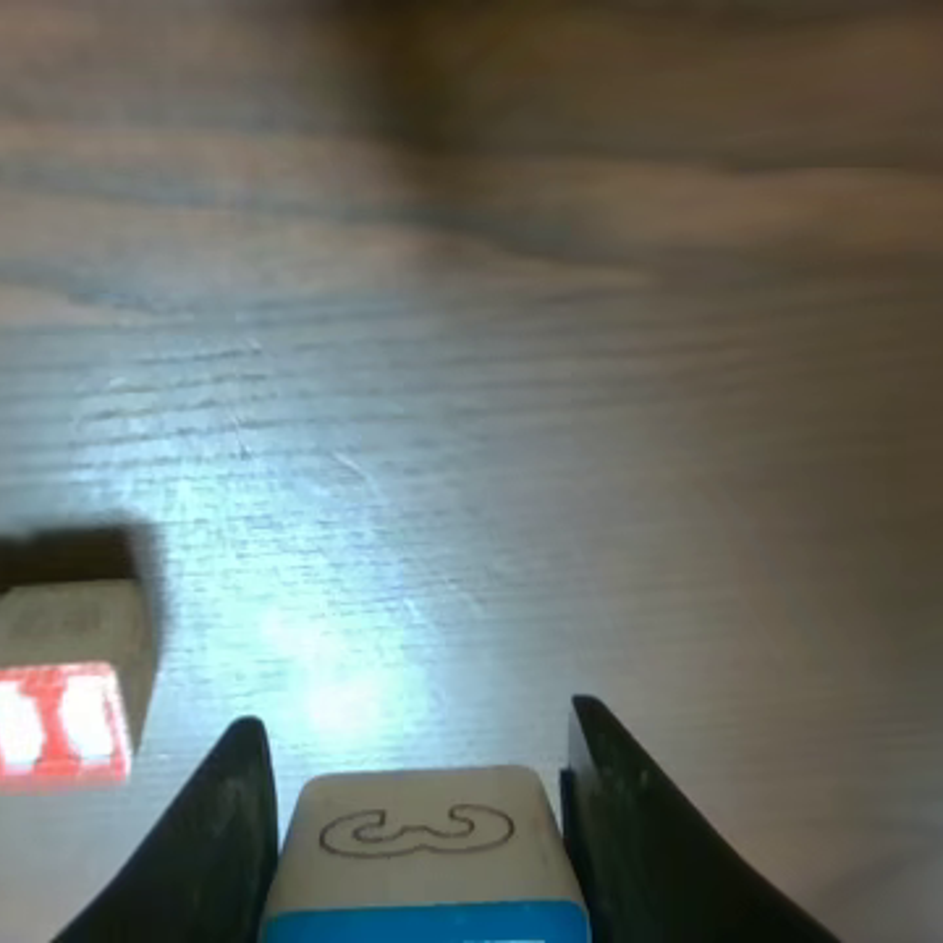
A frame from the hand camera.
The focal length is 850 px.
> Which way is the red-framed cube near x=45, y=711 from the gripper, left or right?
Confirmed: left.
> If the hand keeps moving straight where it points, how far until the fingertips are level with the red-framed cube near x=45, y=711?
Looks like 63 millimetres.
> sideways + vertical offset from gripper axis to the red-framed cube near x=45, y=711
Shift 71 millimetres left and 44 millimetres down.
